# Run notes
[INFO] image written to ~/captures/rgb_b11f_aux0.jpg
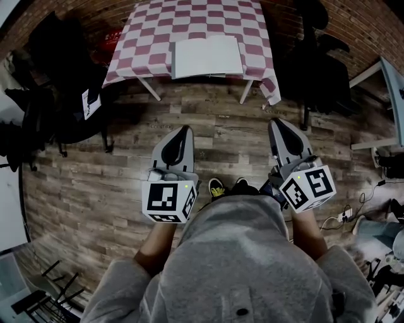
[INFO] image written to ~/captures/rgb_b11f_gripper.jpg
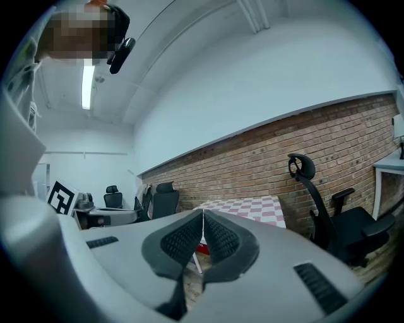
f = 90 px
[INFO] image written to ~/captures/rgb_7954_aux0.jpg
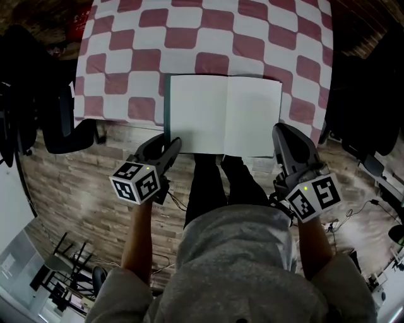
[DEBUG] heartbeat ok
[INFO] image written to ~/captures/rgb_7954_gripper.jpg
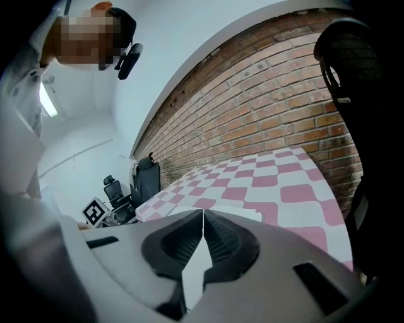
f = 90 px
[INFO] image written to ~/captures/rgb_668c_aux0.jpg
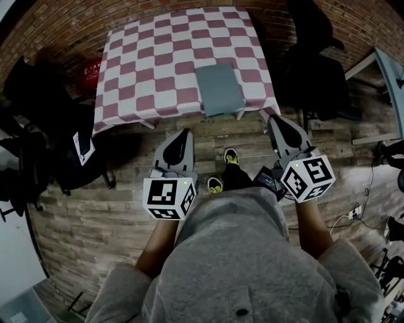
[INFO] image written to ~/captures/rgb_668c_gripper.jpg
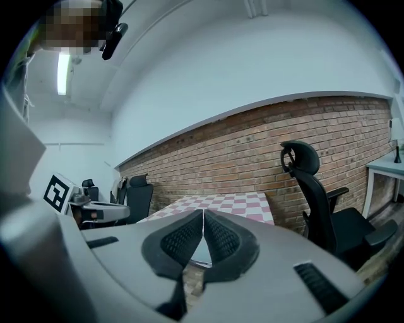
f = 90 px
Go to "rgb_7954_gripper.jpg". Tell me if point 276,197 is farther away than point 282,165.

no

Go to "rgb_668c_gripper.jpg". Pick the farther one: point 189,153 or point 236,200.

point 189,153

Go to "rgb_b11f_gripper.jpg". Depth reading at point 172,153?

approximately 1.432 meters

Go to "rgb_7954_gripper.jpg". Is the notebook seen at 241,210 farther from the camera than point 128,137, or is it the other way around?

point 128,137

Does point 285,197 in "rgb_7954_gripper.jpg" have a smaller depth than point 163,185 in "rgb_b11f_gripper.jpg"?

yes

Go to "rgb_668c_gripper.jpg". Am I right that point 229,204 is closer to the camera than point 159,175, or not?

yes

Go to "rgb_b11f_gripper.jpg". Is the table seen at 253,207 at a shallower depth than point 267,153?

yes

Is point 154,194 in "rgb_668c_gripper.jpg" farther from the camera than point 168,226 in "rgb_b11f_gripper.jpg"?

yes

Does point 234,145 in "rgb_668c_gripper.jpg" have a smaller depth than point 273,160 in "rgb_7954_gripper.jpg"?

no

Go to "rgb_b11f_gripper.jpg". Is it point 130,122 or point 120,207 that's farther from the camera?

point 130,122

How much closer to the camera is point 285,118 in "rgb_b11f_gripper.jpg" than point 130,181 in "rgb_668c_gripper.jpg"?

0.463 meters

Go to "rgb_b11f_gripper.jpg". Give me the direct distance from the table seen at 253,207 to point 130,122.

approximately 3.763 meters

